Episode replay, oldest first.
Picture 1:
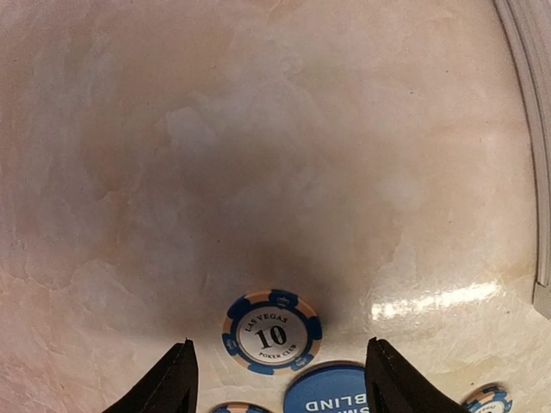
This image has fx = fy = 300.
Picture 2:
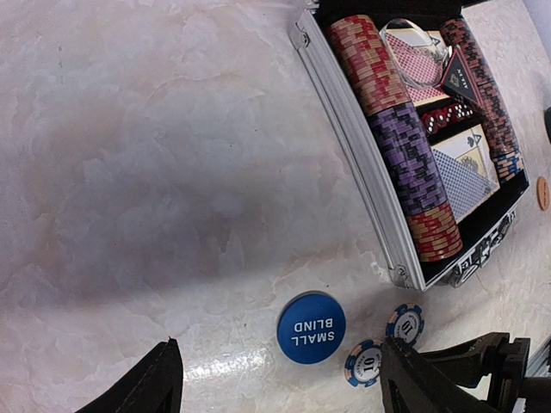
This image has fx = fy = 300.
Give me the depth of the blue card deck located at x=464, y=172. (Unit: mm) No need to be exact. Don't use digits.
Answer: Two hundred sixteen millimetres
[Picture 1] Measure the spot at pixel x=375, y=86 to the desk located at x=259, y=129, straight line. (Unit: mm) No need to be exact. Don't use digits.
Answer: Forty-five millimetres
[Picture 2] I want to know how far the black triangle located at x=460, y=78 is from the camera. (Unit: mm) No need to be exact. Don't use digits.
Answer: Two hundred nineteen millimetres
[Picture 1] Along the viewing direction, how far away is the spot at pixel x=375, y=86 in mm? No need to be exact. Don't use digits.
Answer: Ninety-nine millimetres
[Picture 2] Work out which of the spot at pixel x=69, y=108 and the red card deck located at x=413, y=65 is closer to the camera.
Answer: The spot at pixel x=69, y=108
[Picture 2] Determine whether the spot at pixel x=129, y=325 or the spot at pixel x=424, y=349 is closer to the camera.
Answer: The spot at pixel x=129, y=325
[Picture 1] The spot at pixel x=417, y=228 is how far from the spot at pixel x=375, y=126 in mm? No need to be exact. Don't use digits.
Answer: Forty-one millimetres
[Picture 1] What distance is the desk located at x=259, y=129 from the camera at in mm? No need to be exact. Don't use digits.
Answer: One hundred four millimetres
